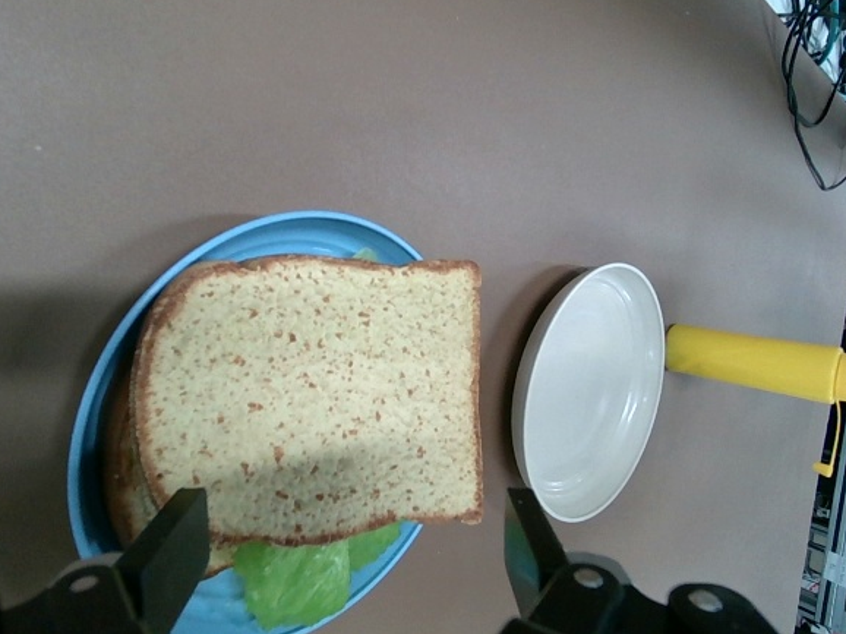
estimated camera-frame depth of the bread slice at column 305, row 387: 21.9 centimetres.
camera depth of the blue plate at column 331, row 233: 26.6 centimetres.
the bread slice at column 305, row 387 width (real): 13.9 centimetres.
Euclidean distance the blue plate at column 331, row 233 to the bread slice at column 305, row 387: 7.9 centimetres.
